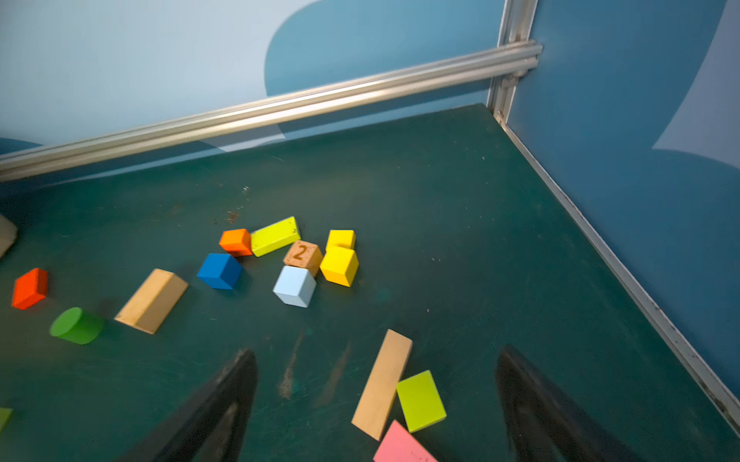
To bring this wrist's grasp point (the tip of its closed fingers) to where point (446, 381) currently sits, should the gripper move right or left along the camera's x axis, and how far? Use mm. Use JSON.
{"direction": "right", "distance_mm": 67}

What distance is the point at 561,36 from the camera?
341 mm

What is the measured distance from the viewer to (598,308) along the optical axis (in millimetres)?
252

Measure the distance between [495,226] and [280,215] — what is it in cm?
29.8

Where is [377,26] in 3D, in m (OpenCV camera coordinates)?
(0.012, -0.282, 0.406)

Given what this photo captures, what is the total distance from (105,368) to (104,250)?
0.634 ft

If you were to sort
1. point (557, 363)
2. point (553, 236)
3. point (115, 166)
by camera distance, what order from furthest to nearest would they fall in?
point (115, 166) > point (553, 236) > point (557, 363)

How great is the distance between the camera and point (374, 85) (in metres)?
0.413

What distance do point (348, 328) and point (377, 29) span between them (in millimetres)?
410

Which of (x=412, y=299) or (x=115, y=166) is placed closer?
(x=412, y=299)

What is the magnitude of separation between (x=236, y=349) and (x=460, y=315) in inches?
9.27

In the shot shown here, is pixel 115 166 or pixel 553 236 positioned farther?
pixel 115 166

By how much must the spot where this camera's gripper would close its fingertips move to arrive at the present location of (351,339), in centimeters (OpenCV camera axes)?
(-1.8, 6.2, 16.8)

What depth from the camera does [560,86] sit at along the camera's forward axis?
1.149ft

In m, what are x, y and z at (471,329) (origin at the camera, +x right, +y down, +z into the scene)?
(0.101, 0.100, 0.255)

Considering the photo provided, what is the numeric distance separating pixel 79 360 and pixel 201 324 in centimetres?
13.5

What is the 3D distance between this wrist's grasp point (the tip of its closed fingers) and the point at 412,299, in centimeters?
19.4

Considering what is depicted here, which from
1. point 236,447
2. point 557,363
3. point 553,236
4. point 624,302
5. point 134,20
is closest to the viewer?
point 236,447

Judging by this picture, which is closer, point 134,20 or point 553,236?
point 553,236

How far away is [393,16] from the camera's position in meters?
0.400

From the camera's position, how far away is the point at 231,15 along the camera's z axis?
1.236 feet

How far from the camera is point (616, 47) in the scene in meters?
0.268

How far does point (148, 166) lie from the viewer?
51.6cm

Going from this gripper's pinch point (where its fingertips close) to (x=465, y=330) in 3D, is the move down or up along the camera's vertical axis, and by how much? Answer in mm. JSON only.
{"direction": "down", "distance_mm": 51}

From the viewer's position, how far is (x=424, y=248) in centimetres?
31.8

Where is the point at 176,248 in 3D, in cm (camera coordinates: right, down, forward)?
(-27.7, 3.8, 37.3)

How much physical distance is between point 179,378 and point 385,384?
0.685 feet
